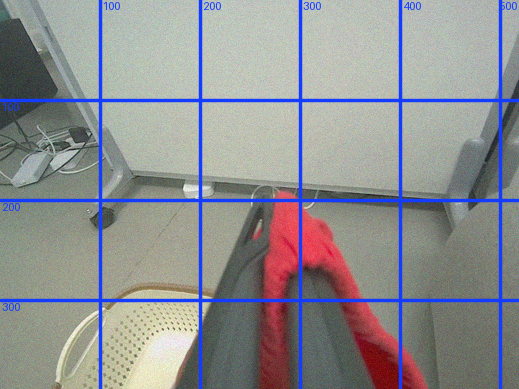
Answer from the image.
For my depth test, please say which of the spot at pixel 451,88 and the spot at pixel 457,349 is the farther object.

The spot at pixel 451,88

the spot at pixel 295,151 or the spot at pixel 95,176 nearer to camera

The spot at pixel 295,151

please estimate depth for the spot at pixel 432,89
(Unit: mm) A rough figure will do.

Around 513mm

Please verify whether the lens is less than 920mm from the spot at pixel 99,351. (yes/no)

Yes

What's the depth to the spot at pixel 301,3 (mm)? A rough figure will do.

Around 481mm

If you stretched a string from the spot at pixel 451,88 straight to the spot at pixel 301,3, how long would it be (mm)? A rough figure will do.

Around 318mm

